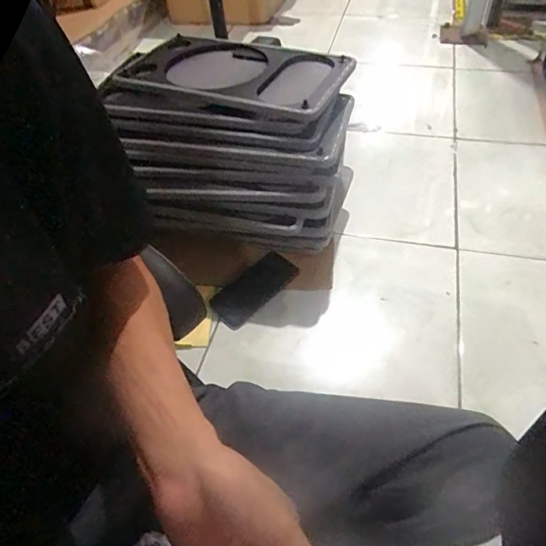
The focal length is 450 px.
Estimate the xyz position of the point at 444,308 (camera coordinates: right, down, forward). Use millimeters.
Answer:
(298, 61, 779)

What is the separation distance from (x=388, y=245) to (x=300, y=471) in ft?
1.842

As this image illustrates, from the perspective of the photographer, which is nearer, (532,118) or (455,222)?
(455,222)

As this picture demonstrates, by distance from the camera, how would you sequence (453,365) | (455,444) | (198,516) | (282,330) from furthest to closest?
(282,330)
(453,365)
(455,444)
(198,516)

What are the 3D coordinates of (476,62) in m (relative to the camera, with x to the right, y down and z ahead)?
(0.618, -0.639, 1.359)

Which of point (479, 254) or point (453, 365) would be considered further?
point (479, 254)

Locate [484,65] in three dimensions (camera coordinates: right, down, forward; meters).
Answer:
(0.636, -0.624, 1.348)

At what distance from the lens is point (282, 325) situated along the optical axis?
773 mm

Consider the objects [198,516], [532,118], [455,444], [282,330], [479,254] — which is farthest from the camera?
[532,118]

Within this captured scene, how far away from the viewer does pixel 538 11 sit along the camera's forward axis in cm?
143.6

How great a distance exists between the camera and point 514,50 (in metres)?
1.370

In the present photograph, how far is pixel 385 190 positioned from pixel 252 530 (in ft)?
2.807

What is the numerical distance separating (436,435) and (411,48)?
143.6cm

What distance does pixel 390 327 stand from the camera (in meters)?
0.752

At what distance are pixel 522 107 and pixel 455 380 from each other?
937mm

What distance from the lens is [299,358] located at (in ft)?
2.381

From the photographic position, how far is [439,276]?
0.826 m

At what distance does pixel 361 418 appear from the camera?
0.452 m

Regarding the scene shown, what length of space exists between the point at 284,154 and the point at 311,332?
0.969ft

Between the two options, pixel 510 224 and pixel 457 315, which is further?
pixel 510 224

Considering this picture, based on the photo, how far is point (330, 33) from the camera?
1.600m

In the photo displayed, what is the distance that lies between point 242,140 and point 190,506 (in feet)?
1.916

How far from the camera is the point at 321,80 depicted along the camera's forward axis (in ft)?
2.594
